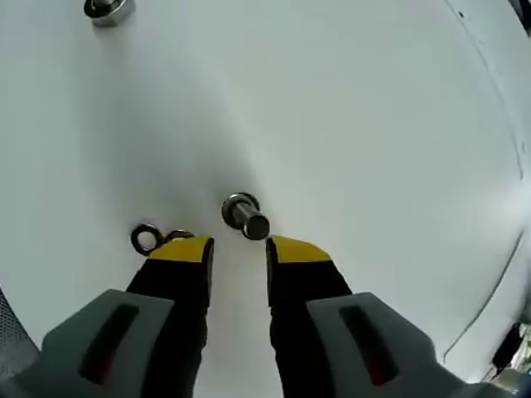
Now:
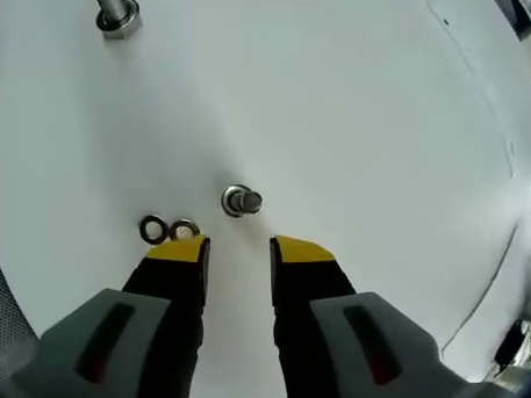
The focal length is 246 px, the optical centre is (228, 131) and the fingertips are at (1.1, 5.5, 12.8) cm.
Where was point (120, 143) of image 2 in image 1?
[112, 142]
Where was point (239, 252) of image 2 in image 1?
[241, 261]
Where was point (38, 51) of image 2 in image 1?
[28, 43]
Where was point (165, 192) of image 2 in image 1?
[160, 197]
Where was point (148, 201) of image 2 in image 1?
[144, 206]
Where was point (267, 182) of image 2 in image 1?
[274, 185]
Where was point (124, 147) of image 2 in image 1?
[117, 147]
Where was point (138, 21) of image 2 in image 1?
[131, 5]
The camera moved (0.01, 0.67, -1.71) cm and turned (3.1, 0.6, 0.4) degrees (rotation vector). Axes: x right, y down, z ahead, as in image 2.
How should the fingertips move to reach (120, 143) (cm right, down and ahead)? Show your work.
In image 1: (112, 142)
Lens distortion: small
Without the rotation = (112, 142) rotated by (-3.1, -0.6, -0.4) degrees = (108, 156)
Parallax in y = 156 - 143 = 13 px
Pixels from centre = 156 - 131 = 25 px
Depth = (focal length * move down - pixels from centre * move ahead) / parallax = (246 * 0.67 - 25 * (-1.71)) / 13 = (164.82 - (-42.75)) / 13 = 207.57 / 13 = 16.0 cm
Right of the camera ≈ -7.5 cm
Down from the camera ≈ 0.8 cm
Offset = (right, down, depth) - fingertips = (-7.5, 0.8, 16.0) - (1.1, 5.5, 12.8) = (-8.6, -4.7, 3.2) cm
Is that point where the fingertips would close? no
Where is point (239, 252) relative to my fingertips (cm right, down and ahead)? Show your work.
In image 1: (241, 261)
Lens distortion: too large to triangulate
Depth ≈ 14.1 cm
Right of the camera ≈ 0.7 cm
Down from the camera ≈ 7.6 cm
Offset = (right, down, depth) - fingertips = (0.7, 7.6, 14.1) - (1.1, 5.5, 12.8) = (-0.4, 2.1, 1.3) cm
Is that point where the fingertips would close? no
